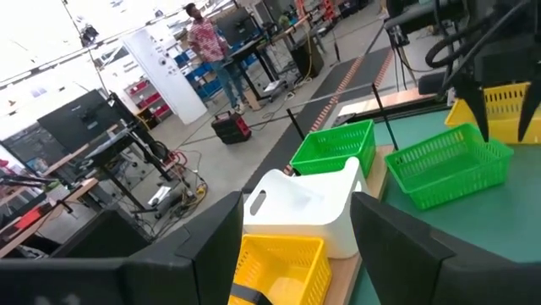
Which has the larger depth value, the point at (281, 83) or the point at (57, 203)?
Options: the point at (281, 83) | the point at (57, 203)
the point at (281, 83)
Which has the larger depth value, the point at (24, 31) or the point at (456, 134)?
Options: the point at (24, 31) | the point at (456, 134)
the point at (24, 31)
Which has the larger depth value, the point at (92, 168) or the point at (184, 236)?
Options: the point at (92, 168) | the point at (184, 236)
the point at (92, 168)
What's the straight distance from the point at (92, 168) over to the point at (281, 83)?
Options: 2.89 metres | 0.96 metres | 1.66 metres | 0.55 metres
2.89 metres
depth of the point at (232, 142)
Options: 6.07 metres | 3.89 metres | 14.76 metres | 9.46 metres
3.89 metres
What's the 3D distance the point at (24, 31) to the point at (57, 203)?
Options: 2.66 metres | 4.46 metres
2.66 metres
